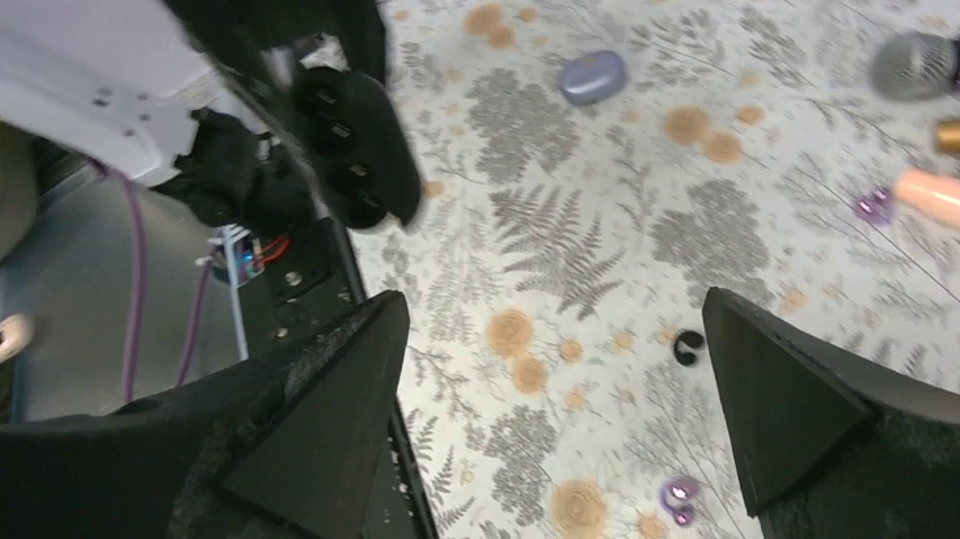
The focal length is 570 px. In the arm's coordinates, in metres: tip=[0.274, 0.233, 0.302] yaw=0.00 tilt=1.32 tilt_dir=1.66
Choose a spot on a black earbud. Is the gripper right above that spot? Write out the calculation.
Black earbud: pixel (689, 342)
Spot straight below the gripper: (688, 423)
Offset right in the picture ≈ 0.007 m
Offset up in the picture ≈ 0.057 m
Picture right, in the arm's axes = (cos(yaw), sin(yaw)) = (cos(0.00), sin(0.00)) = (1.000, 0.000)
Picture up, in the arm's axes = (-sin(yaw), cos(yaw)) = (0.000, 1.000)
Move = offset right × picture right + offset up × picture up = 0.007 × (1.000, 0.000) + 0.057 × (0.000, 1.000) = (0.007, 0.057) m
Target = tip + move = (0.274, 0.233) + (0.007, 0.057) = (0.281, 0.290) m
Length of the move = √(0.007² + 0.057²) = 0.057 m
Lined up (within 0.02 m)? 0.057 ≥ 0.02, so no
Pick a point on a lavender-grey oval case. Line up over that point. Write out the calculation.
Lavender-grey oval case: pixel (592, 77)
Spot straight below the gripper: (688, 423)
Offset right in the picture ≈ -0.055 m
Offset up in the picture ≈ 0.304 m
Picture right, in the arm's axes = (cos(yaw), sin(yaw)) = (cos(0.00), sin(0.00)) = (1.000, 0.000)
Picture up, in the arm's axes = (-sin(yaw), cos(yaw)) = (0.000, 1.000)
Move = offset right × picture right + offset up × picture up = -0.055 × (1.000, 0.000) + 0.304 × (0.000, 1.000) = (-0.055, 0.304) m
Target = tip + move = (0.274, 0.233) + (-0.055, 0.304) = (0.219, 0.537) m
Length of the move = √((-0.055)² + 0.304²) = 0.309 m
Lined up to begin with (within 0.02 m)? 0.309 ≥ 0.02, so no
